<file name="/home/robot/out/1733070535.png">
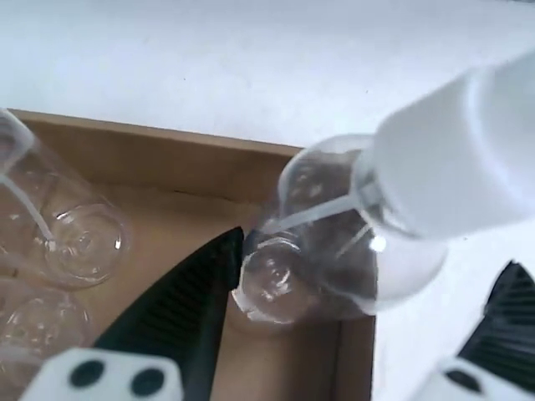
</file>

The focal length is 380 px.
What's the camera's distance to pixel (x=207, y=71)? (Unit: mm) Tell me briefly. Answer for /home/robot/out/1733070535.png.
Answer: The camera sees pixel (x=207, y=71) at a depth of 238 millimetres.
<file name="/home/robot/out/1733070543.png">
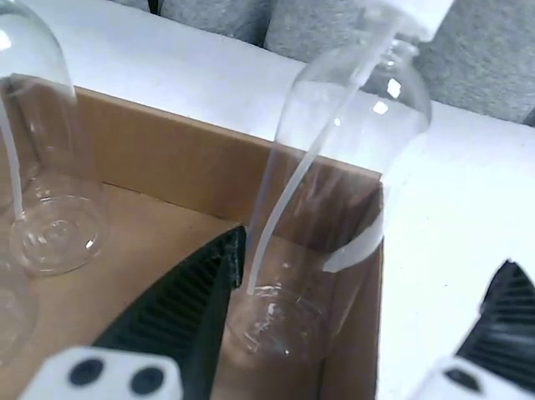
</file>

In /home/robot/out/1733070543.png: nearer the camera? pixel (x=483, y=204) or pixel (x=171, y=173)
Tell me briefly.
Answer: From the camera's viewpoint, the closer of pixel (x=483, y=204) and pixel (x=171, y=173) is pixel (x=171, y=173).
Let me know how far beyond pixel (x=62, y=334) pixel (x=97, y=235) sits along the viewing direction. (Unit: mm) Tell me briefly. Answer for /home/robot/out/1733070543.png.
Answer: Depth-wise, pixel (x=97, y=235) exceeds pixel (x=62, y=334) by 34 millimetres.
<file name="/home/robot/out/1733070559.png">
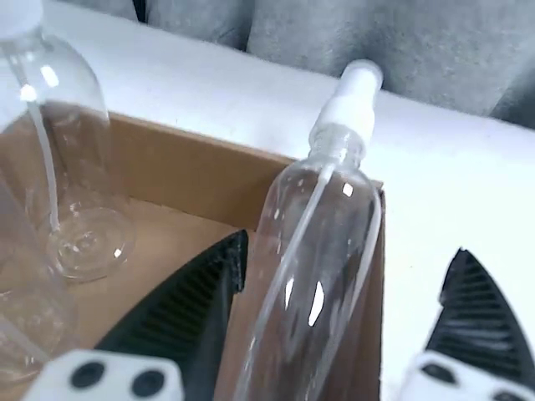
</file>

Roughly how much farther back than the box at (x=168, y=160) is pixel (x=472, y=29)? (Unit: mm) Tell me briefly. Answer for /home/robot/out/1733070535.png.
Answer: The range offset of pixel (x=472, y=29) beyond the box at (x=168, y=160) is 82 millimetres.
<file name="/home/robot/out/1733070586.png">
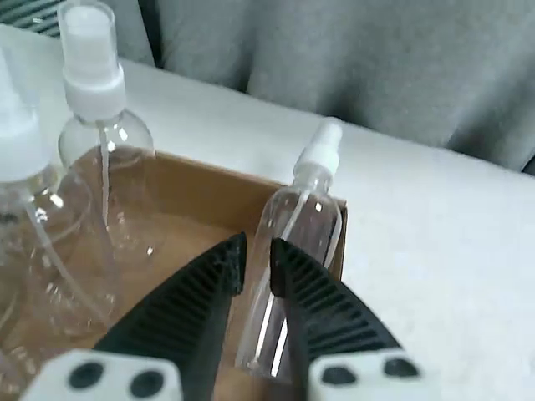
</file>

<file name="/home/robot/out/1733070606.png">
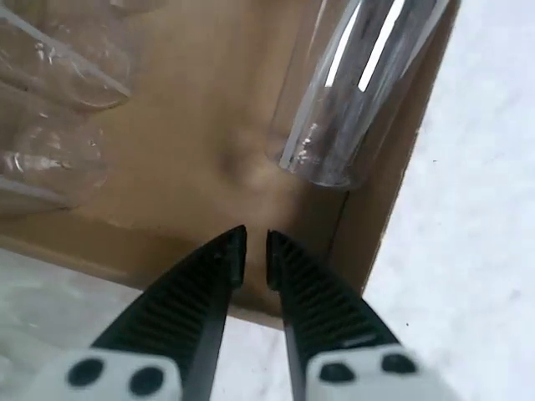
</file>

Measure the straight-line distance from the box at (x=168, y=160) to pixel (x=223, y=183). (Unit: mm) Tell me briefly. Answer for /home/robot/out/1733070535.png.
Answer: The vector from the box at (x=168, y=160) to pixel (x=223, y=183) has a length of 30 millimetres.
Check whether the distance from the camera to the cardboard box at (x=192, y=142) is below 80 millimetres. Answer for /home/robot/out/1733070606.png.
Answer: no
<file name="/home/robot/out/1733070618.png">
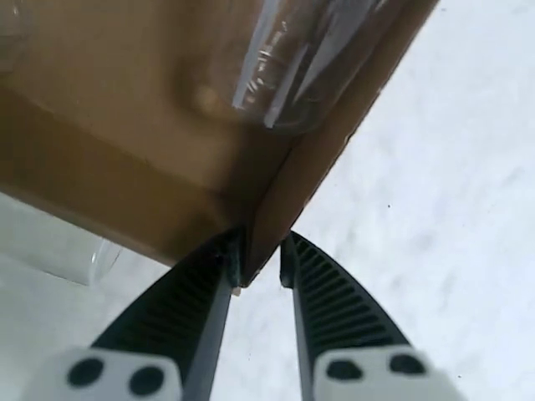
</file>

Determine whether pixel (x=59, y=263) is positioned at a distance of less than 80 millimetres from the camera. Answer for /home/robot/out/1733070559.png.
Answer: no
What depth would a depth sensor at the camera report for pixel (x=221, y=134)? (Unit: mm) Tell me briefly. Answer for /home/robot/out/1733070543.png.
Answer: Pixel (x=221, y=134) sits 157 millimetres from the camera.
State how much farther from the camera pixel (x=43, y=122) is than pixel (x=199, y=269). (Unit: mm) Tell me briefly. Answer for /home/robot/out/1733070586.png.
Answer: How much farther pixel (x=43, y=122) is than pixel (x=199, y=269) from the camera: 220 millimetres.
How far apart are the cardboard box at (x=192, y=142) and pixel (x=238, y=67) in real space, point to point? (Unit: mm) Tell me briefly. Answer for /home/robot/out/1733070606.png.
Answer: Going straight from the cardboard box at (x=192, y=142) to pixel (x=238, y=67) covers 42 millimetres.
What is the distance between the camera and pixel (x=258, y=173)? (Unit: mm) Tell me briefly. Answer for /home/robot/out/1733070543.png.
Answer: The distance between the lens and pixel (x=258, y=173) is 170 millimetres.
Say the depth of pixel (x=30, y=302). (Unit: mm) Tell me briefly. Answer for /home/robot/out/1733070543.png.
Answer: In camera coordinates, pixel (x=30, y=302) has a depth of 158 millimetres.
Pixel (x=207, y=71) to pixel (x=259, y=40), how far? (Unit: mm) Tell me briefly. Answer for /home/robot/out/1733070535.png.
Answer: From pixel (x=207, y=71) to pixel (x=259, y=40) it is 42 millimetres.
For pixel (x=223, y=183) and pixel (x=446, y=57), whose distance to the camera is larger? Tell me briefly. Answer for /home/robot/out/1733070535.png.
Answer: Of pixel (x=223, y=183) and pixel (x=446, y=57), the more remote from the camera is pixel (x=446, y=57).
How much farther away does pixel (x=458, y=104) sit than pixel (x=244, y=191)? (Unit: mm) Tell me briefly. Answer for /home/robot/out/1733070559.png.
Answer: Relative to pixel (x=244, y=191), pixel (x=458, y=104) is further back by 121 millimetres.
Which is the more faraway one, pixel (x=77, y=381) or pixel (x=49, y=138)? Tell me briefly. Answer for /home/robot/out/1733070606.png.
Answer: As for pixel (x=77, y=381) and pixel (x=49, y=138), the farther away is pixel (x=49, y=138).
